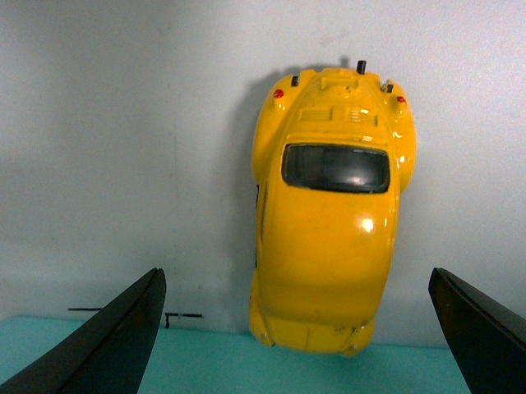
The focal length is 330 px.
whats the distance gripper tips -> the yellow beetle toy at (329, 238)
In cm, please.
Around 2.7 centimeters, I'd say.
